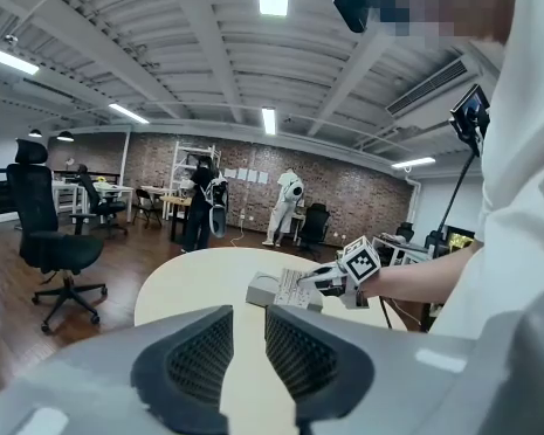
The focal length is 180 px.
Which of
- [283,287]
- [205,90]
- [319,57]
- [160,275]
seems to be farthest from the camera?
[205,90]

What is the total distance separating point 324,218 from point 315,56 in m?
2.747

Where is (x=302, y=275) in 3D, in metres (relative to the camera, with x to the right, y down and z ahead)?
(0.079, 0.147, 0.444)

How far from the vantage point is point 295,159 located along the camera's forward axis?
4229 mm

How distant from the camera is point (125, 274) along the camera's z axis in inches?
57.46

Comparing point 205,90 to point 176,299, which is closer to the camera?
point 176,299

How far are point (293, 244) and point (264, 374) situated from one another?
12.507 feet

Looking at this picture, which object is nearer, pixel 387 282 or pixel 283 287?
pixel 387 282

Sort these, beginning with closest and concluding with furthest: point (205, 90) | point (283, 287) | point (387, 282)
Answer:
point (387, 282)
point (283, 287)
point (205, 90)

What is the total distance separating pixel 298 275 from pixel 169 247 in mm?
2614

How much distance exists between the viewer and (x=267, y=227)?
4.447 m

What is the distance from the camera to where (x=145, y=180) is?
4242 millimetres

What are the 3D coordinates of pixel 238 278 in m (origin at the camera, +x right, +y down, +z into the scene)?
(-0.137, 0.258, 0.705)

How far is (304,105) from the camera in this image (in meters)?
3.045

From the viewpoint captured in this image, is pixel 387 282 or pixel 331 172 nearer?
pixel 387 282

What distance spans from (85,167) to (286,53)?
343.3 cm

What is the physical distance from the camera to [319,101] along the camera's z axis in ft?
9.133

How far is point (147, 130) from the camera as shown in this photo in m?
3.991

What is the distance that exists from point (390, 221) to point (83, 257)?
5.676 metres

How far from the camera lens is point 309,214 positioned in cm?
363.6

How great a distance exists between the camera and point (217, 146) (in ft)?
13.700

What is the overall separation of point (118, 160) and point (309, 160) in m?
5.467

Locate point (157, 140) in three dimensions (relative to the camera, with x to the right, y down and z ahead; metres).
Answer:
(-3.178, -2.201, 4.104)
